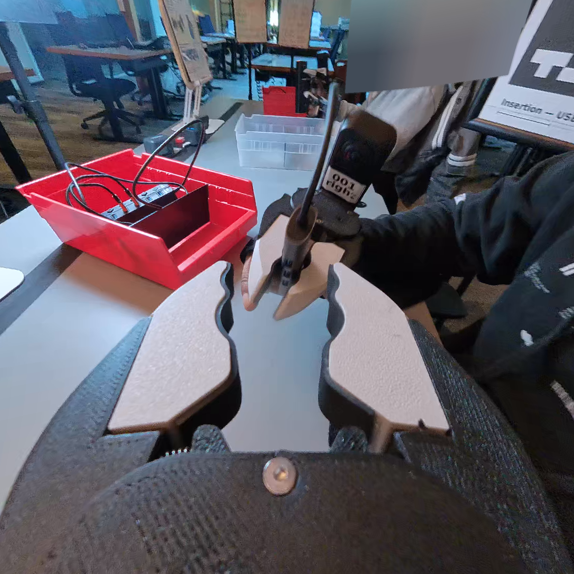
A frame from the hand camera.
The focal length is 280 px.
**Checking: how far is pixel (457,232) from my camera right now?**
40.3 centimetres.

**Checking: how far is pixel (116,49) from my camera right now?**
267.2 centimetres.

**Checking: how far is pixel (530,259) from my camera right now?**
33.3 centimetres.

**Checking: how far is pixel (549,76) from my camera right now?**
52.5 centimetres.

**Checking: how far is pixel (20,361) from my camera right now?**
31.5 centimetres.

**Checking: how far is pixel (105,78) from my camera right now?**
286.9 centimetres.

